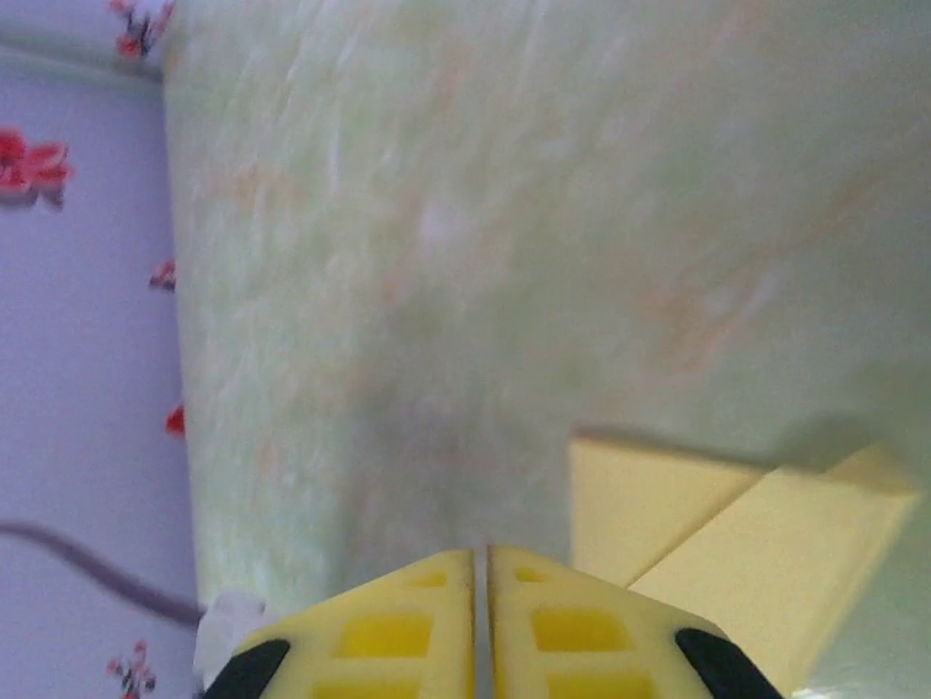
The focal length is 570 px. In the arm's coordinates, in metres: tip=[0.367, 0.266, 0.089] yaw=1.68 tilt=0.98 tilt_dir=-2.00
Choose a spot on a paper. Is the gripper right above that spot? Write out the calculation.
Paper: pixel (742, 539)
Spot straight below the gripper: (722, 493)
Error right in the picture ≈ 0.005 m
Error up in the picture ≈ -0.011 m
Picture right, in the arm's axes = (cos(yaw), sin(yaw)) = (cos(1.68), sin(1.68)) = (-0.109, 0.994)
Picture up, in the arm's axes = (-sin(yaw), cos(yaw)) = (-0.994, -0.109)
Move = error right · picture right + error up · picture up = 0.005 · (-0.109, 0.994) + (-0.011) · (-0.994, -0.109) = (0.010, 0.006) m
Goal = tip + move = (0.367, 0.266) + (0.010, 0.006) = (0.377, 0.272) m
Length of the move = √(0.010² + 0.006²) = 0.012 m
Lined up (within 0.02 m)? 0.012 < 0.02, so yes
